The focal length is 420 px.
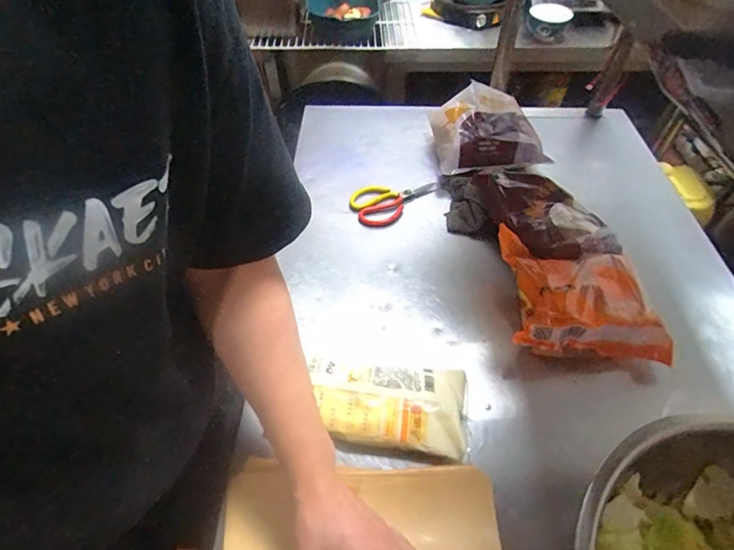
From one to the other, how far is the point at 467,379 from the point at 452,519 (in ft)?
0.618

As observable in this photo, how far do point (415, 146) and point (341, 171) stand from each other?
176mm

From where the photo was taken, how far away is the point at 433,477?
1.681 ft

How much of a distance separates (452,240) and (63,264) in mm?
662

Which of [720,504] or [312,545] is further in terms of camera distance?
[720,504]

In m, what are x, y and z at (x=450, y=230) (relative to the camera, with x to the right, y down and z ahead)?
(0.161, -0.087, 0.814)

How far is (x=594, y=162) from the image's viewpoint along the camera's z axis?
1033mm

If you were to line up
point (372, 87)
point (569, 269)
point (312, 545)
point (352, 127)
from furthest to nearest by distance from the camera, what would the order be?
point (372, 87), point (352, 127), point (569, 269), point (312, 545)

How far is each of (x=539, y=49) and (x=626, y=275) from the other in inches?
46.95

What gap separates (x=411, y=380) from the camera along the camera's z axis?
57.2 cm

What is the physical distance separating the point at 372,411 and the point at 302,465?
0.473ft

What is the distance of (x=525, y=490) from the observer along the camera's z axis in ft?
1.734

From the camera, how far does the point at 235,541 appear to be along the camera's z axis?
47.5 cm

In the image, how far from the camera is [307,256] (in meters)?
0.744

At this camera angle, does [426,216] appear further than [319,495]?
Yes

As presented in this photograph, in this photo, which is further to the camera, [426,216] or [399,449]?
[426,216]

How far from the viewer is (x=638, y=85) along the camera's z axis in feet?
3.323

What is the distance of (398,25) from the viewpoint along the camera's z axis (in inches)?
59.08

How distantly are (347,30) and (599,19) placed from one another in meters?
0.757

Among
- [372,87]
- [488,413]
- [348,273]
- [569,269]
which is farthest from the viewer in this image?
[372,87]

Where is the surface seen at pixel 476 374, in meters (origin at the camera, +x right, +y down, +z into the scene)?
(0.161, 0.146, 0.618)

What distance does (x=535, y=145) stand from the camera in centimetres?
86.6

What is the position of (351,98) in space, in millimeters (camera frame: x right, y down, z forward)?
(-63, -730, 1739)
